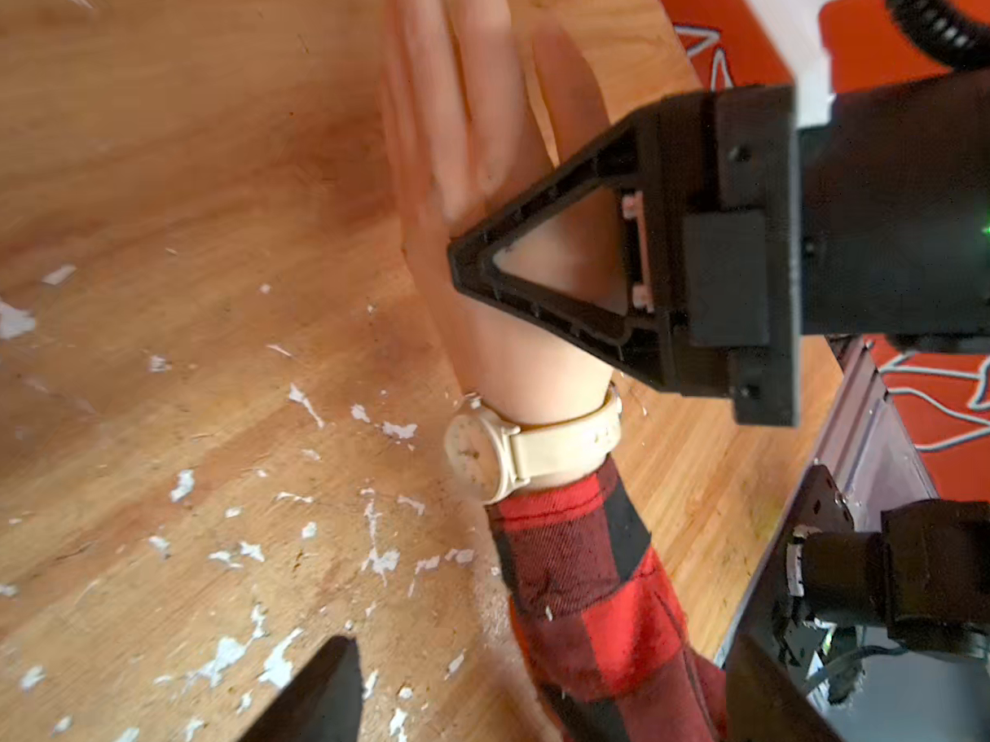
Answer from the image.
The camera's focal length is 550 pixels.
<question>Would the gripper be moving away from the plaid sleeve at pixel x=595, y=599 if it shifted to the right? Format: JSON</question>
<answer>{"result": false}</answer>
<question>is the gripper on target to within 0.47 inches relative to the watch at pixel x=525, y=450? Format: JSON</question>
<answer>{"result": false}</answer>
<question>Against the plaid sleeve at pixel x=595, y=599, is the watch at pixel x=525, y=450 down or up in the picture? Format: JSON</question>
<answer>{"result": "up"}</answer>
